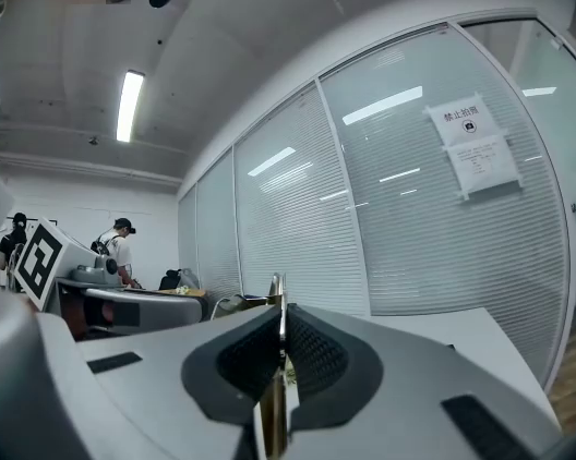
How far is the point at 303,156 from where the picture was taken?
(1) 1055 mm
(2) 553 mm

(1)

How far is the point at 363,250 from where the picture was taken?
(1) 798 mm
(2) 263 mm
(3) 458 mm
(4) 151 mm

(1)

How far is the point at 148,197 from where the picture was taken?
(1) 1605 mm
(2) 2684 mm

(2)

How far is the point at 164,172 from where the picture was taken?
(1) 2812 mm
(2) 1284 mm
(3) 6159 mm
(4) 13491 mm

(1)

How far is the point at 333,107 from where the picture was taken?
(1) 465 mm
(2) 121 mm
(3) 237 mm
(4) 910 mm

(4)

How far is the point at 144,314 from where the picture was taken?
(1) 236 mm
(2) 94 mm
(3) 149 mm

(2)

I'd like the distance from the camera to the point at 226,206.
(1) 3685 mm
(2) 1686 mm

(2)

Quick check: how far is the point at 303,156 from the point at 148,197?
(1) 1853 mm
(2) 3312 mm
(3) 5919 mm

(2)

